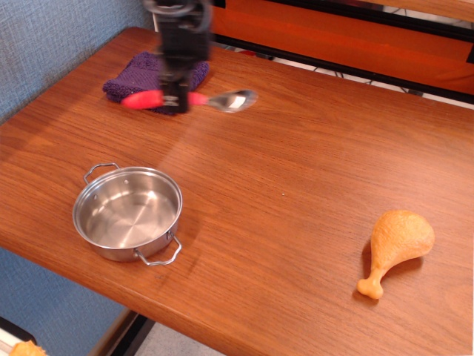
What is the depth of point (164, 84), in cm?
41.9
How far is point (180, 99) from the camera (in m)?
0.442
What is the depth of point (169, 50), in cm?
40.8
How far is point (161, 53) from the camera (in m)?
0.411
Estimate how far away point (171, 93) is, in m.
0.400
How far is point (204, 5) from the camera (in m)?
0.388
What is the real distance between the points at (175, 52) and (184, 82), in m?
0.028
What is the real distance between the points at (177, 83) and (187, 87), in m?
0.012
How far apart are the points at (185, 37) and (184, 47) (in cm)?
1.0
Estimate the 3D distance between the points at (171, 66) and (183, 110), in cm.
6.1
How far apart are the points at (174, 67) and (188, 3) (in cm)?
5.5
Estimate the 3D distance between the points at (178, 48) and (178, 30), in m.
0.018
